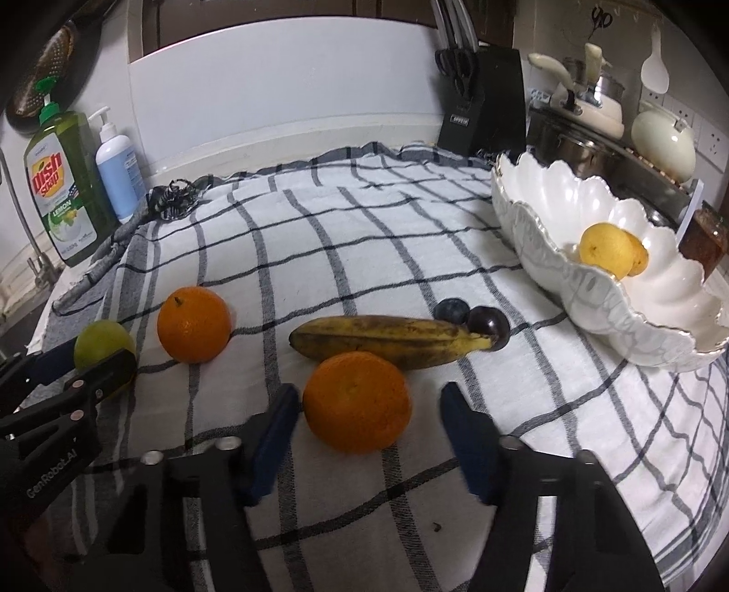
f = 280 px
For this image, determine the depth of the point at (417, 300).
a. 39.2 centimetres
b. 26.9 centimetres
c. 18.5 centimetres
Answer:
c.
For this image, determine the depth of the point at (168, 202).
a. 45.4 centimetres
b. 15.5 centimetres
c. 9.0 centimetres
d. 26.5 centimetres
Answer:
d.
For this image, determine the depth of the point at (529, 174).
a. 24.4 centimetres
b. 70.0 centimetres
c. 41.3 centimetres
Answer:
a.
